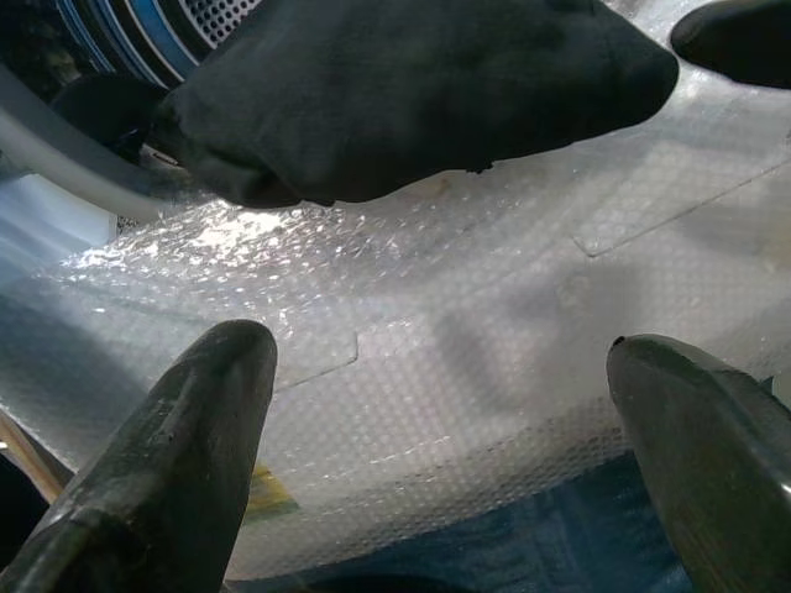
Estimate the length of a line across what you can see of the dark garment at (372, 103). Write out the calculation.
Physical span ≈ 21.5 cm
Edge pixels: (163, 103), (663, 103)
Apparent span = 663 - 163 = 500 px
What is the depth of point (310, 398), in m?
0.291
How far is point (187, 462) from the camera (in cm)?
6.2
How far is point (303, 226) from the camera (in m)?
0.252
